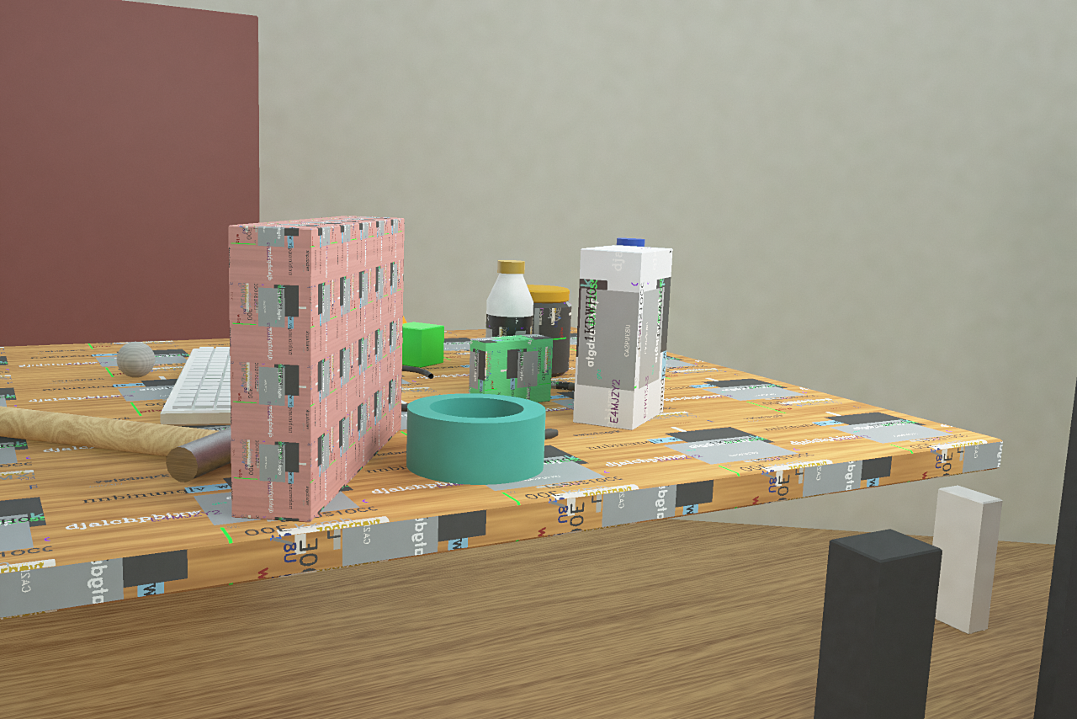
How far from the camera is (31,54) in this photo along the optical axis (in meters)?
2.48

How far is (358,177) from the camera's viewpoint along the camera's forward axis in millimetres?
3453

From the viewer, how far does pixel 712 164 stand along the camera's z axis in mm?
3336

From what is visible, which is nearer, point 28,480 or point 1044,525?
point 28,480

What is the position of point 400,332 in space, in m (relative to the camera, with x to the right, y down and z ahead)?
(-0.124, -0.025, 0.919)

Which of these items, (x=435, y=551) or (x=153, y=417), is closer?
(x=435, y=551)

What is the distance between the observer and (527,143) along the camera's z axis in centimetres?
338.1

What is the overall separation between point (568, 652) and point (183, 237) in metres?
1.47

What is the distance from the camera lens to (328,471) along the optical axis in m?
0.71

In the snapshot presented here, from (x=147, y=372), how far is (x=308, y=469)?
1.778ft

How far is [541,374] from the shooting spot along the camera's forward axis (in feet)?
3.53

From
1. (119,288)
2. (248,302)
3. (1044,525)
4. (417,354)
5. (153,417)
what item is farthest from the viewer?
(1044,525)

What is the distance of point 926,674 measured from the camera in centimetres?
207.8

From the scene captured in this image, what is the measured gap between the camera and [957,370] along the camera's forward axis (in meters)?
3.37

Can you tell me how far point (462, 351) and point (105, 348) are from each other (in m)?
0.46

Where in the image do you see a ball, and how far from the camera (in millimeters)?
[135,359], 1110 millimeters

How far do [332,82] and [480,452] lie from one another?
2.89 m

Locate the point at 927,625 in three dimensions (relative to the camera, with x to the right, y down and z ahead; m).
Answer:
(0.783, 0.534, 2.053)
